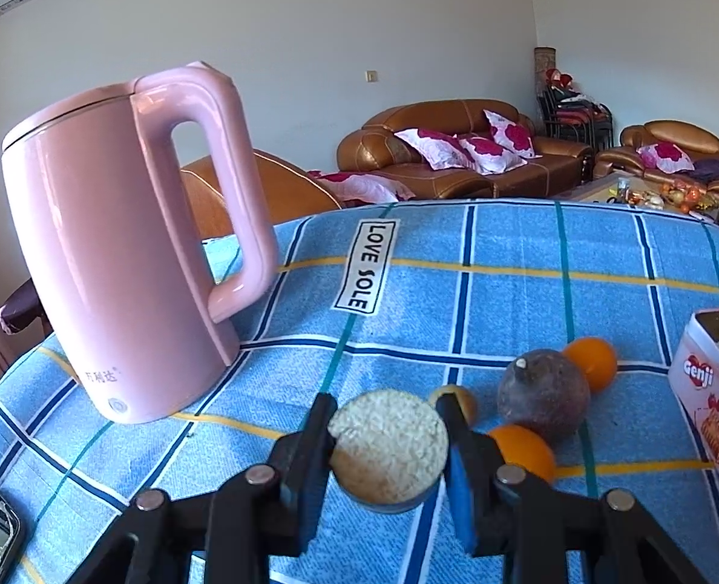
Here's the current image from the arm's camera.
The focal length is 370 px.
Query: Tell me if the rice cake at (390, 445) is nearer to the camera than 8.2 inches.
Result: Yes
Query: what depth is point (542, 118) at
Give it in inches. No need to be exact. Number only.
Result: 132
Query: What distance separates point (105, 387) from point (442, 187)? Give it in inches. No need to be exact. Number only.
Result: 70
